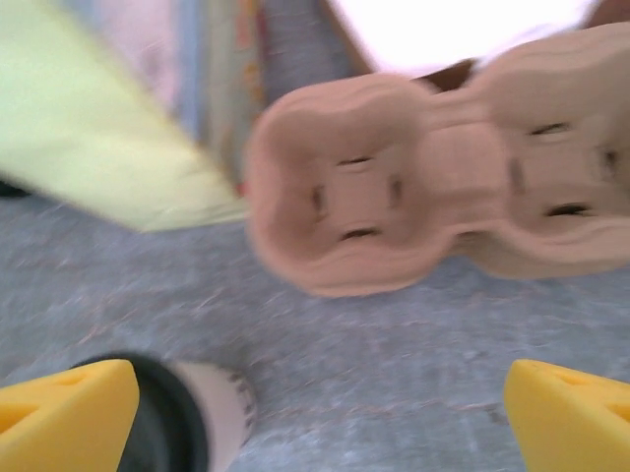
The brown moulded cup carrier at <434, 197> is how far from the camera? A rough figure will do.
approximately 18 cm

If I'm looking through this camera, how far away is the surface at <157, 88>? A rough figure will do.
approximately 15 cm

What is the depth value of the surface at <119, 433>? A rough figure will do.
approximately 9 cm

